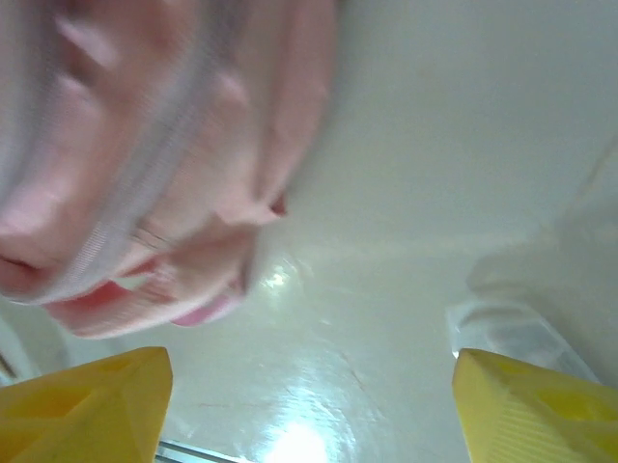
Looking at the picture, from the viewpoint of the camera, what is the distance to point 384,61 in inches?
5.42

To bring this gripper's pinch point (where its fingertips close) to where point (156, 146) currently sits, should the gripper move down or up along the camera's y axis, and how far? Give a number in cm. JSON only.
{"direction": "up", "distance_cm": 5.8}

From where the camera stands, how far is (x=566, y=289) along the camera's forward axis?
0.15 metres

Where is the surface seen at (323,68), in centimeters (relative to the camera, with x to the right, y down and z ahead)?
(0.6, -5.7, 13.1)

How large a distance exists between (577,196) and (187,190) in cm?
13.4

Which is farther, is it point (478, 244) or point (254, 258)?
point (254, 258)

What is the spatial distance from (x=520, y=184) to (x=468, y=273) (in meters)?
0.04

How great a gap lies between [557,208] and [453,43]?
0.07 m

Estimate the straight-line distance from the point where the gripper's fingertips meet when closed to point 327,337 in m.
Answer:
0.13

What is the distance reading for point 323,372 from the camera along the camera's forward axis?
234 mm

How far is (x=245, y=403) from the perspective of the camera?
0.952 ft

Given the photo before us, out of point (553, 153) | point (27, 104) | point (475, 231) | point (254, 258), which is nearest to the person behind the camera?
point (27, 104)

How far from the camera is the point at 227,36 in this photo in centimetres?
9.8

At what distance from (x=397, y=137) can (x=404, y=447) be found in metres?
0.19

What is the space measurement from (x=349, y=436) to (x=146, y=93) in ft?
0.80

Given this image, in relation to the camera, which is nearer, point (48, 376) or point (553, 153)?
point (48, 376)

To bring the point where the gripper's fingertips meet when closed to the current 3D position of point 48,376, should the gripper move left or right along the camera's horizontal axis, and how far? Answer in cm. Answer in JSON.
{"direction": "left", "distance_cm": 5.3}

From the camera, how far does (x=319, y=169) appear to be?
170 mm

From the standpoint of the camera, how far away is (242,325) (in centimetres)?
24.6

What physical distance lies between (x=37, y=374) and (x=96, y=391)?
52.4 cm

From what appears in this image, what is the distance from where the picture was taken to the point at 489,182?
142 mm

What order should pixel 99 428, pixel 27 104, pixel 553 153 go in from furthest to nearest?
pixel 553 153, pixel 27 104, pixel 99 428

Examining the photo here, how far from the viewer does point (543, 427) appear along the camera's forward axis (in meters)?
0.06

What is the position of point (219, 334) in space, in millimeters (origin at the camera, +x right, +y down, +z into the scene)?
(-60, 71, 261)

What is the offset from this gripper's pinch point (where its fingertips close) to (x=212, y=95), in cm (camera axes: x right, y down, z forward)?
(-2.8, -7.2, 1.2)

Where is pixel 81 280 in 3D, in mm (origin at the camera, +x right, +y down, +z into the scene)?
(-89, 19, 149)

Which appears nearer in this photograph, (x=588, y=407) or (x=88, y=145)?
(x=588, y=407)
